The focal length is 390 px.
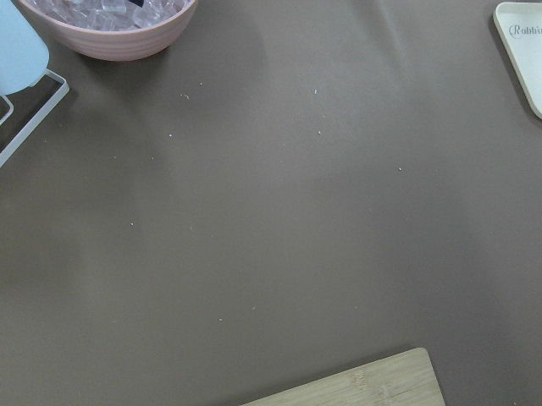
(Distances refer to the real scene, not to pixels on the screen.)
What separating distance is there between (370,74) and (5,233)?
0.474 m

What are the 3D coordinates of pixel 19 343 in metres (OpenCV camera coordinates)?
(-0.228, 0.126, 0.355)

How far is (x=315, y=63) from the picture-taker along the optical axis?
1.728 feet

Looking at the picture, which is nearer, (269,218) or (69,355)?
(69,355)

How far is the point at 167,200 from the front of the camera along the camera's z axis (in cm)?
42.5

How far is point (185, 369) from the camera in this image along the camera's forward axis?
0.378m

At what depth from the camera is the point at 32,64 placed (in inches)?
13.42

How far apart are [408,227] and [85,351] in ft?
1.226

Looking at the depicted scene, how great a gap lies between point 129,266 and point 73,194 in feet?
0.314

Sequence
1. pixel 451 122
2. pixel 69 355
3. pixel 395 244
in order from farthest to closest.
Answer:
pixel 451 122 → pixel 395 244 → pixel 69 355

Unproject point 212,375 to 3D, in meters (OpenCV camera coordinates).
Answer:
(-0.057, 0.165, 0.381)

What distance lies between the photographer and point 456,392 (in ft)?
1.403

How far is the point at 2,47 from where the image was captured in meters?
0.314

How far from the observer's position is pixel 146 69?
469mm

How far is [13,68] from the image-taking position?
32.8 cm

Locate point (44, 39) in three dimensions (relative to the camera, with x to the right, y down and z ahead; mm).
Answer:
(-262, -192, 454)

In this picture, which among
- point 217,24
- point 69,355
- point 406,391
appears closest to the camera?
point 69,355

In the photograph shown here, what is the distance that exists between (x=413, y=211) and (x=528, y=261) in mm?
165

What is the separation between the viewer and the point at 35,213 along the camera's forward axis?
393 millimetres

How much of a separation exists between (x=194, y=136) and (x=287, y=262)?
0.180 metres

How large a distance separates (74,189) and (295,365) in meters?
0.291

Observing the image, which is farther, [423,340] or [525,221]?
[525,221]
